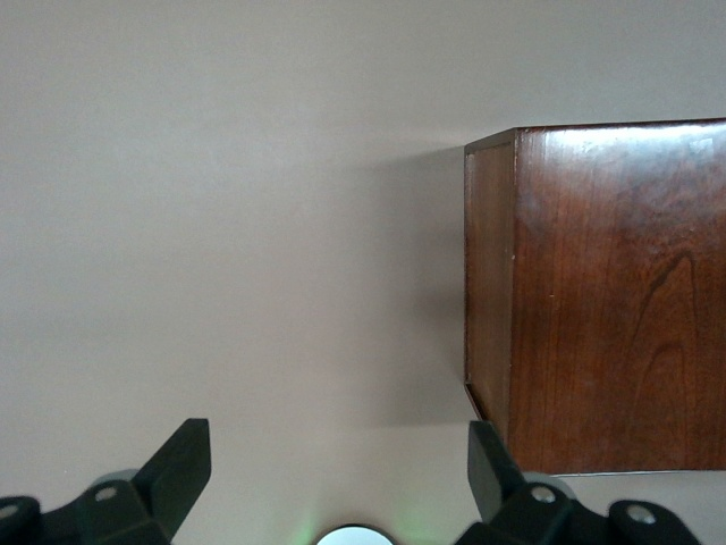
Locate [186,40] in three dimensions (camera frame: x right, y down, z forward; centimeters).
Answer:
(-23.3, -30.7, 56.4)

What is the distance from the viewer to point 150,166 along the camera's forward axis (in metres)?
0.597

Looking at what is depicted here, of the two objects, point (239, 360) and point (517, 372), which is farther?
point (239, 360)

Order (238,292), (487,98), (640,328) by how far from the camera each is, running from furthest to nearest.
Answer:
(238,292), (487,98), (640,328)

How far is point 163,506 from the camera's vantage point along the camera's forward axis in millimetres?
117

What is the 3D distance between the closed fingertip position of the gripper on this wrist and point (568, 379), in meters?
0.334

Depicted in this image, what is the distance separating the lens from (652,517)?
93mm

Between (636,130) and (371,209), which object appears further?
(371,209)

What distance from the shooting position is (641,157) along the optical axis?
1.247 ft

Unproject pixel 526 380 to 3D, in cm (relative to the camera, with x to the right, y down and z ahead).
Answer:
(15.6, 10.0, 42.6)

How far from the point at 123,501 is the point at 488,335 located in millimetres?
448

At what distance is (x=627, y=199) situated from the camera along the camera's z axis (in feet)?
1.272

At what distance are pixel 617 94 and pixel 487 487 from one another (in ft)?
2.009

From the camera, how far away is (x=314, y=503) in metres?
0.703

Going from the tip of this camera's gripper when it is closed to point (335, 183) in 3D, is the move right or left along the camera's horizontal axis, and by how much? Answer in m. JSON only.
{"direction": "left", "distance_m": 0.032}

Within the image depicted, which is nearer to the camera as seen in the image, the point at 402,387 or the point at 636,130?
the point at 636,130

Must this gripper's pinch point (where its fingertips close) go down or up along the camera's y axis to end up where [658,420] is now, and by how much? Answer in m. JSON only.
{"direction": "down", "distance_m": 0.079}

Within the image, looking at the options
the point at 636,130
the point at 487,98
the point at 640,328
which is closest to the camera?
the point at 636,130

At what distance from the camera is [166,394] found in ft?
2.185

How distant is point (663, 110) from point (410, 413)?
545mm

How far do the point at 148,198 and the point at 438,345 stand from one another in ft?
1.510

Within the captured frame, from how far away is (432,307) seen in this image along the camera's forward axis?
63.3cm

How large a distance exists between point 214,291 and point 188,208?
12.1 centimetres

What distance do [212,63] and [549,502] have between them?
0.623m

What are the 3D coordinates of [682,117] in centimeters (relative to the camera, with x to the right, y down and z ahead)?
(41.7, -21.1, 57.6)

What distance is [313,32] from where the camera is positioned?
1.840 ft

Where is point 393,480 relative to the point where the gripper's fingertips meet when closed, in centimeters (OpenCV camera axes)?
(5.2, 25.9, 52.8)
